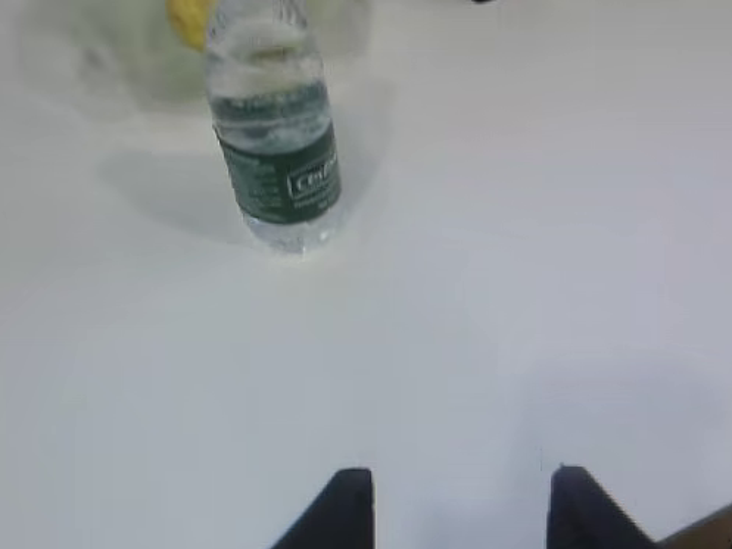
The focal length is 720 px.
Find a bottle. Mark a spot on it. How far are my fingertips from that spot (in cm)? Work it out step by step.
Where the fingertips would meet: at (462, 519), depth ≈ 12.0 cm
Bottle: at (268, 102), depth ≈ 34.3 cm
Ahead = object depth − fingertip depth = 34.3 − 12.0 = 22.3 cm
Right of the fingertips ≈ -8.7 cm
Down from the fingertips ≈ -13.8 cm
Distance = √(ahead² + right² + down²) = √(22.3² + (-8.7)² + (-13.8)²) = 27.6 cm
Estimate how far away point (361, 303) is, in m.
0.411
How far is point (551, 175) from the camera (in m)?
0.472
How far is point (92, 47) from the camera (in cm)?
53.0
